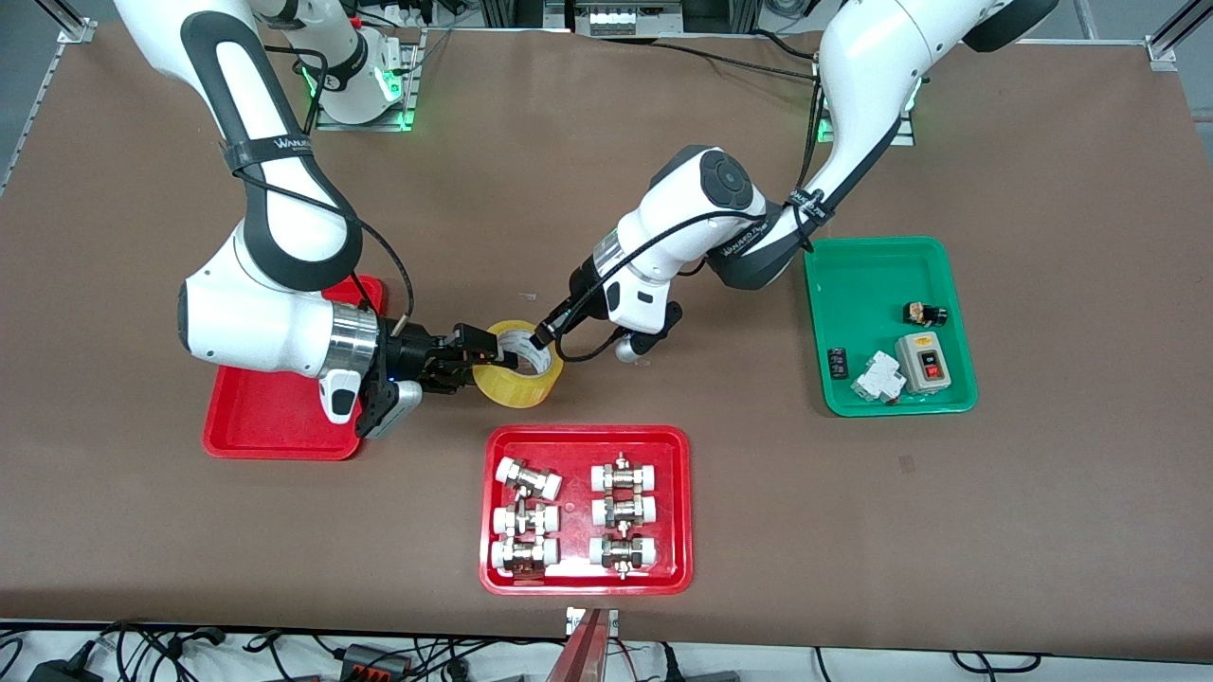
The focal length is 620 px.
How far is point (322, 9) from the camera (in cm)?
104.5
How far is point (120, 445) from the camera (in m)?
1.059
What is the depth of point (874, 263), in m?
1.166
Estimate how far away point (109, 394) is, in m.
1.094
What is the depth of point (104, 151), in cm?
125.6
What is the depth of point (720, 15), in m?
2.370
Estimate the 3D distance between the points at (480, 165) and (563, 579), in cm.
79.8
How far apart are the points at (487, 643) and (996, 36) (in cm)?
105.8
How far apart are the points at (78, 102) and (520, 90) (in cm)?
92.7
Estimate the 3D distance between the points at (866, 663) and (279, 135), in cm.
105.2
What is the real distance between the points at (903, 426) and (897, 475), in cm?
8.6
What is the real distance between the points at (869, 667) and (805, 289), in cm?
63.1
